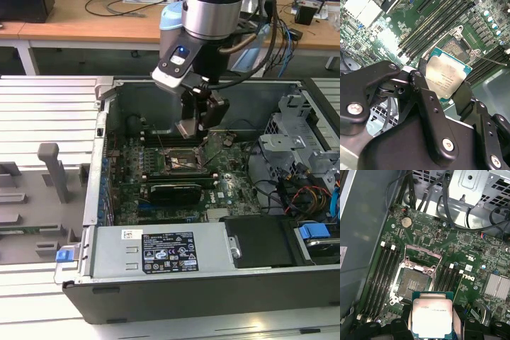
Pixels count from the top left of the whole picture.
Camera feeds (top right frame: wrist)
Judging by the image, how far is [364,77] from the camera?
0.272ft

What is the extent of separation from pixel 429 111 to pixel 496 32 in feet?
0.751

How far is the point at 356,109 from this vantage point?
0.063 m

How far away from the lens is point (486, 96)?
26.2cm

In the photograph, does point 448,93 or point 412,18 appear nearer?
point 448,93

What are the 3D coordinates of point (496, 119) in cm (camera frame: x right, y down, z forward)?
(5.6, 2.8, 10.7)

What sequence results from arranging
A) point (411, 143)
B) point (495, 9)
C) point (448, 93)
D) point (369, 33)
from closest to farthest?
point (411, 143), point (448, 93), point (495, 9), point (369, 33)

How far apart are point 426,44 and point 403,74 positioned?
6.28 inches

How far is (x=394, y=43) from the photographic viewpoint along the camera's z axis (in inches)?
10.31

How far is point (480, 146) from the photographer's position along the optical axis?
7.4 centimetres

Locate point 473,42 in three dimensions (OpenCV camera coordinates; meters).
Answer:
(0.090, -0.078, 0.253)

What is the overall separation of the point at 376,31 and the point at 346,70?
0.095 meters

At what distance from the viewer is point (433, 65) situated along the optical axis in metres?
0.138

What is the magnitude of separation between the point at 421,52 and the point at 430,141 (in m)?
0.222

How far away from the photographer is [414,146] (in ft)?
0.205

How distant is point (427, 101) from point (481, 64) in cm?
22.6

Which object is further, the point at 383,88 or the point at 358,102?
the point at 383,88

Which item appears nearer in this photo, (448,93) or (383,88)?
(383,88)

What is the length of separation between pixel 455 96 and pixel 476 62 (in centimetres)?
15.2

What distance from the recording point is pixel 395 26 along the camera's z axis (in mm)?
247

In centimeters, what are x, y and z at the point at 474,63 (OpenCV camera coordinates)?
(10.0, -4.3, 27.4)

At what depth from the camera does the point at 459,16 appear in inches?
9.01

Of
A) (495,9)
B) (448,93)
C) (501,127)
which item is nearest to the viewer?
(501,127)
